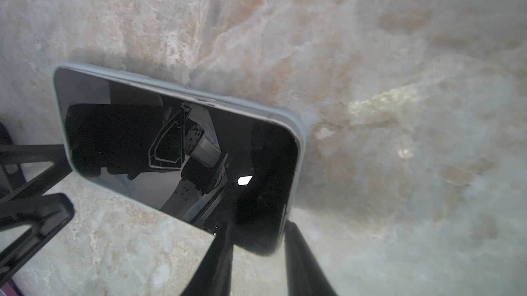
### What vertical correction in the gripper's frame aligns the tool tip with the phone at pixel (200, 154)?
3.1cm up

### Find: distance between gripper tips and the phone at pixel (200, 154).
approx. 4.5cm

